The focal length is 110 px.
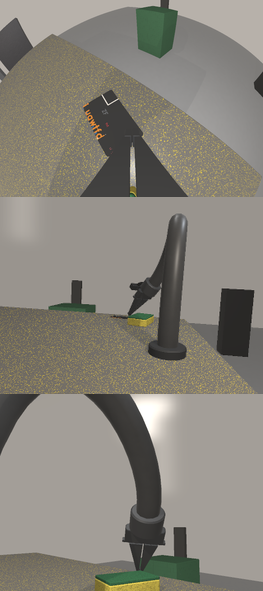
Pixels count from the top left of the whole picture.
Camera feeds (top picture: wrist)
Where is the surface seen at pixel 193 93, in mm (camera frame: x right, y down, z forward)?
(718, -55, 1099)

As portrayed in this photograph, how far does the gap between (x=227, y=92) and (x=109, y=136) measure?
65.34 inches

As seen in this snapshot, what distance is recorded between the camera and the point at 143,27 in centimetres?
122.3

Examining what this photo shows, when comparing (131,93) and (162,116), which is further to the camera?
(131,93)

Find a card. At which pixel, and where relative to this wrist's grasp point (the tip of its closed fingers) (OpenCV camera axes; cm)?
[109, 120], offset (-3.1, -0.9, 2.6)

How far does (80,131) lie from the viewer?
0.134 metres

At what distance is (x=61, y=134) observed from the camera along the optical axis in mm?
132

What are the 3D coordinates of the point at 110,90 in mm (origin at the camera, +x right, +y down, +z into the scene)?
(-33, -13, 167)

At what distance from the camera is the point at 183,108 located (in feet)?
3.342

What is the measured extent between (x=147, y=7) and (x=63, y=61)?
150.1 cm

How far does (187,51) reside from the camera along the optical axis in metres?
1.555

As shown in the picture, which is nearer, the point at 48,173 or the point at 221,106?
the point at 48,173

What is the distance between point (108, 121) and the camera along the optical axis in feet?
0.456

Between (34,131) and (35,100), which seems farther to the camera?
(35,100)

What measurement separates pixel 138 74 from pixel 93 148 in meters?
1.256

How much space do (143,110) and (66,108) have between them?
0.125m

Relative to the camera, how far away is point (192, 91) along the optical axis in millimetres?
1114

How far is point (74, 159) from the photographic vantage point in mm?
112
